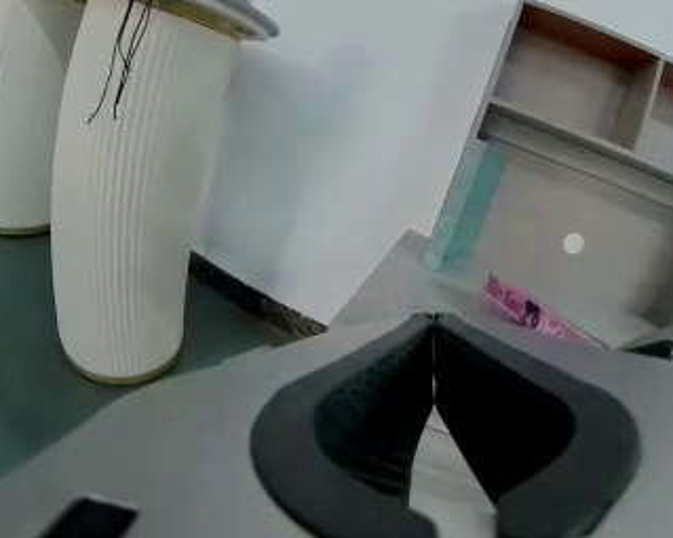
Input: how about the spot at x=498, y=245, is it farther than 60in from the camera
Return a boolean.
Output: False
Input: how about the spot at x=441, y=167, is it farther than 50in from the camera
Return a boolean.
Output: False
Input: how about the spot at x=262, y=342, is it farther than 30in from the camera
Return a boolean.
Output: True
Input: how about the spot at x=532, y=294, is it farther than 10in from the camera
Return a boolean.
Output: True
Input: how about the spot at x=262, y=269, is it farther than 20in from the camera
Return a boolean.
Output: True
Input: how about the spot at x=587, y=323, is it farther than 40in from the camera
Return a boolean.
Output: False
